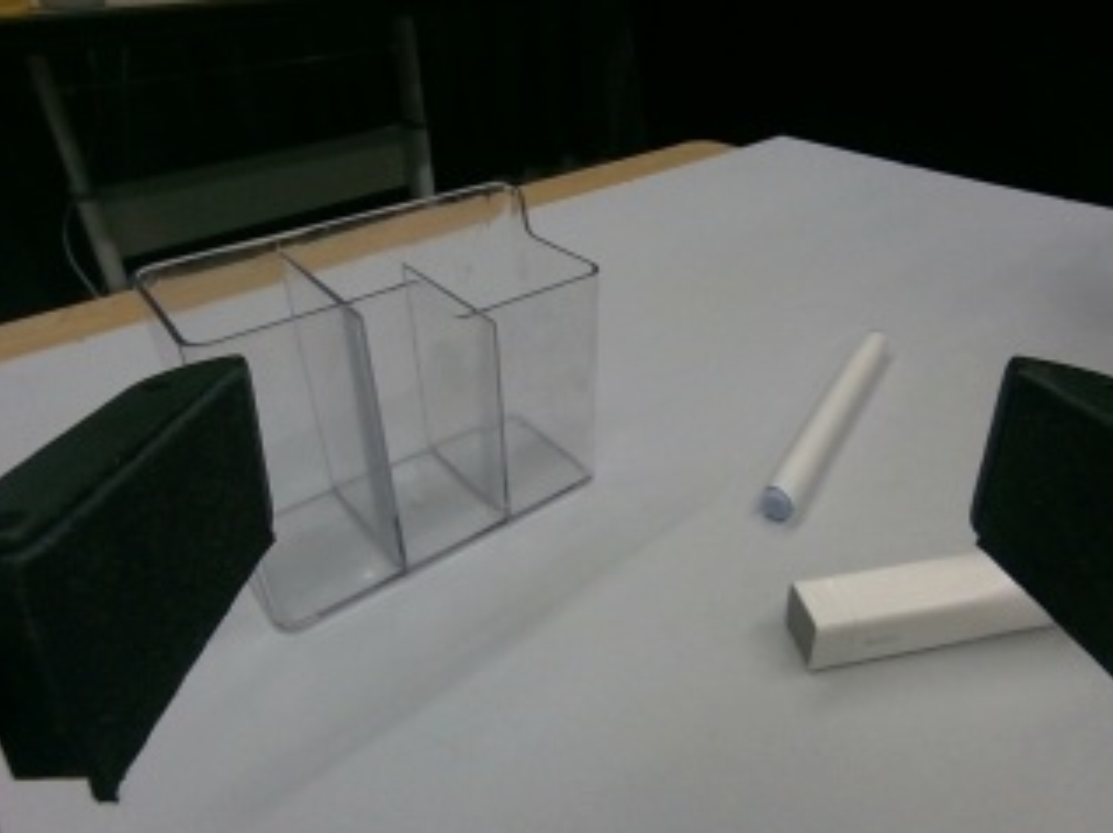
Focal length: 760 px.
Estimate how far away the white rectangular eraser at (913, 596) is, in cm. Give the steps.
True size ≈ 2.5 cm
Edge pixels: (907, 564), (924, 650)
Size in the image = √((924 − 907)² + (650 − 564)²) = 88 px
Depth = focal length × true size / size in the image = 760 × 2.5 / 88 = 21.6 cm
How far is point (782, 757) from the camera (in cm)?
20.0
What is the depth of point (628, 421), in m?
0.33
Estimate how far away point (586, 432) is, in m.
0.28
